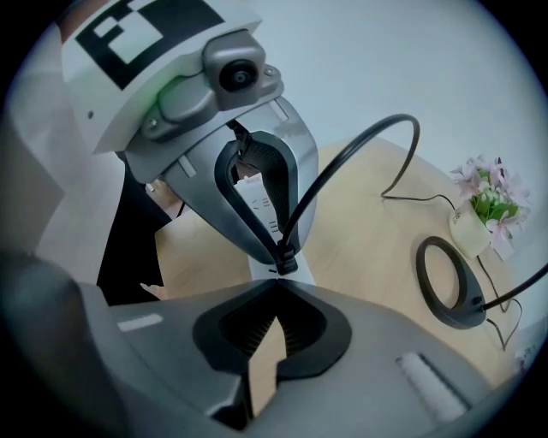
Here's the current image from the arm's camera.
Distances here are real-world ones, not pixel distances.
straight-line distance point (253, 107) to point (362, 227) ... 0.217 m
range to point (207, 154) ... 0.076 m
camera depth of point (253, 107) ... 0.071 m
